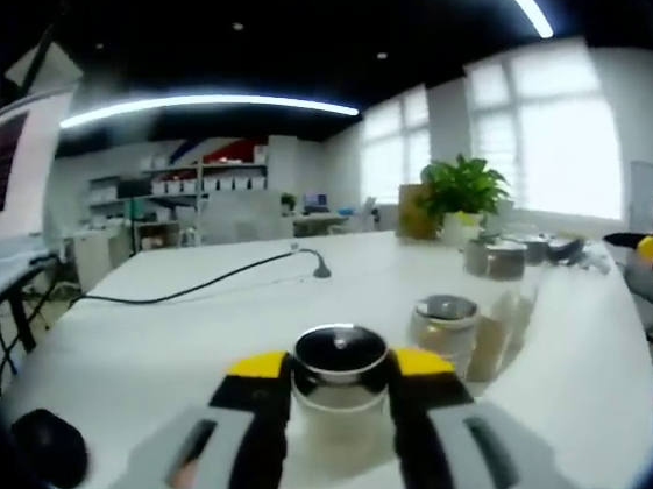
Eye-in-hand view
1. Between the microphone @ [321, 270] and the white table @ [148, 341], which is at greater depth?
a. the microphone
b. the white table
a
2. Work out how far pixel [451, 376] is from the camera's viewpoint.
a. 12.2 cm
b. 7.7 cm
b
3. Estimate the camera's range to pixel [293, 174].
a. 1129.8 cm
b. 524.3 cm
b
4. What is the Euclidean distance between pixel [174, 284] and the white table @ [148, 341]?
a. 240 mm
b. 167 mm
a
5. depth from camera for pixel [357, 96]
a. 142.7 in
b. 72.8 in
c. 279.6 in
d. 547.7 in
a
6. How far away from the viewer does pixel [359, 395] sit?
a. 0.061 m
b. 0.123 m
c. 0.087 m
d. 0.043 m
c
